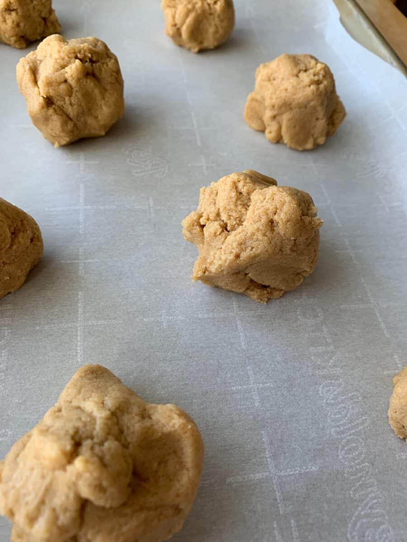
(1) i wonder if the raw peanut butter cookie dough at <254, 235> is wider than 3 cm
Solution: Yes.
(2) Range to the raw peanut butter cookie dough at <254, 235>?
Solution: 221 mm.
